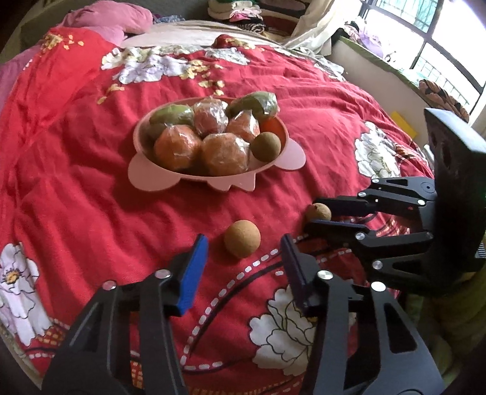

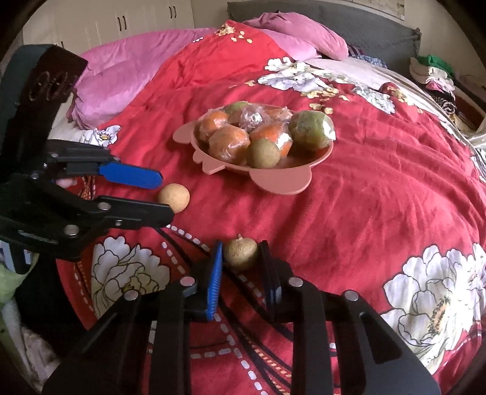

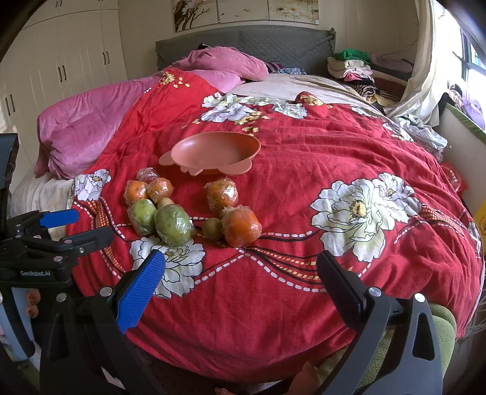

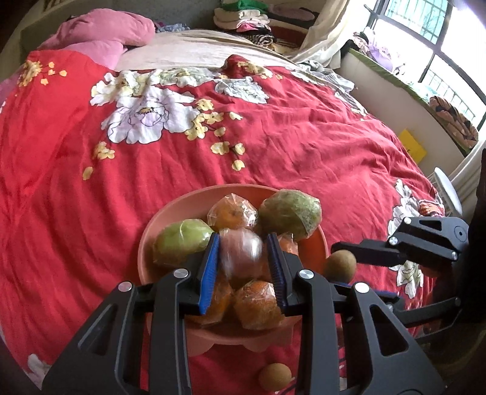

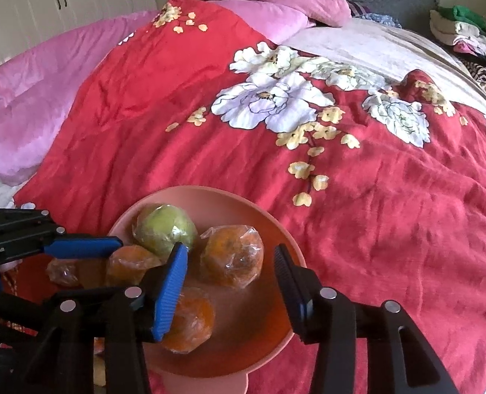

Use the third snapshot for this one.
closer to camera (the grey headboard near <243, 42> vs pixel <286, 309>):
Pixel <286, 309>
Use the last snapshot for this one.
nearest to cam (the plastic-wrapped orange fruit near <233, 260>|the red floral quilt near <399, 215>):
The plastic-wrapped orange fruit
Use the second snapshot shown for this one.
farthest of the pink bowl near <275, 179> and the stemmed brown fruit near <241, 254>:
The pink bowl
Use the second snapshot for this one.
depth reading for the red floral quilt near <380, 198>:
121 millimeters
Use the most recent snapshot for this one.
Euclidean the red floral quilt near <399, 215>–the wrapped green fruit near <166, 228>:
183 millimeters
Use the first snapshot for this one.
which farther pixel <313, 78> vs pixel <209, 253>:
Pixel <313, 78>
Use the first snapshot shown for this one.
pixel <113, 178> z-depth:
135 millimeters
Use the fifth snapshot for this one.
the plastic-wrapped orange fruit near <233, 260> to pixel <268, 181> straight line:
88 millimeters
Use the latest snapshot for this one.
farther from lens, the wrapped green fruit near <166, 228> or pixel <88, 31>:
Pixel <88, 31>
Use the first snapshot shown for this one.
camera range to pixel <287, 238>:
104 millimeters
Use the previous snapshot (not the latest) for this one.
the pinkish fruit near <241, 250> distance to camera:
114 millimeters
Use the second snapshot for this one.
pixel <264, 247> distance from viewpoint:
109 millimeters
